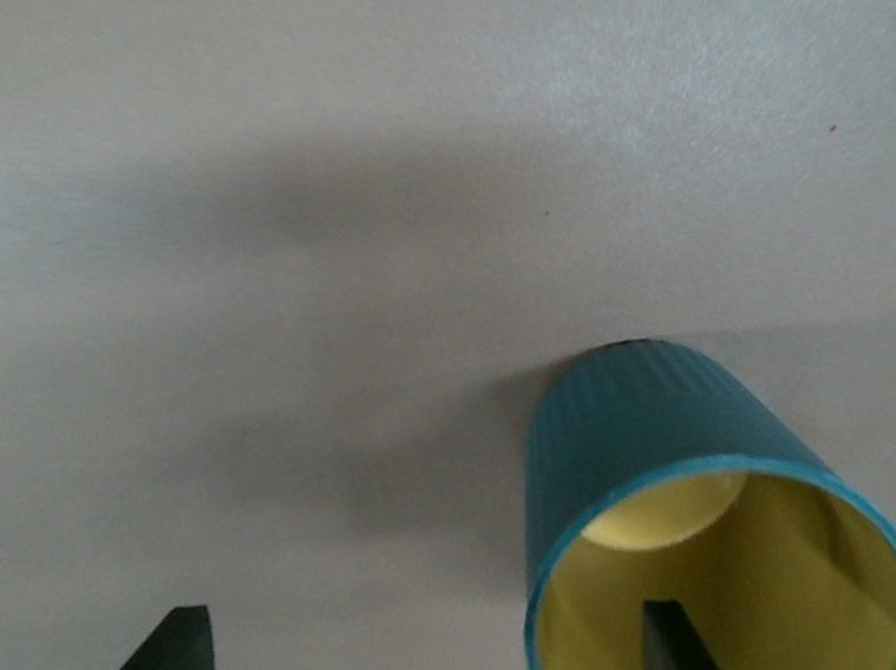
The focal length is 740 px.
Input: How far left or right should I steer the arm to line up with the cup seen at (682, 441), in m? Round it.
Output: Right by 0.06 m
